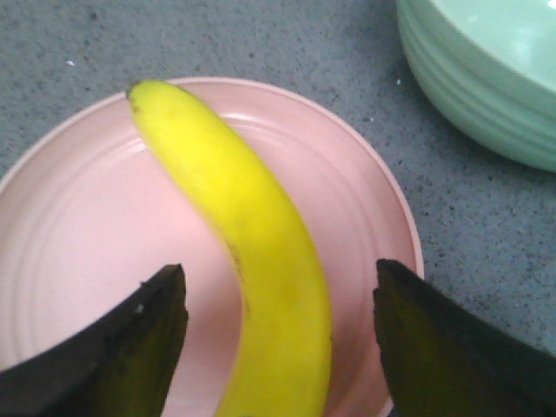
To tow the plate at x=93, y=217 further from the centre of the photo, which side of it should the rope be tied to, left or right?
Left
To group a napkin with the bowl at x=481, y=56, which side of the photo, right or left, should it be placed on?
Right
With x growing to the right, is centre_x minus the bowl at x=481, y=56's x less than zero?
Yes
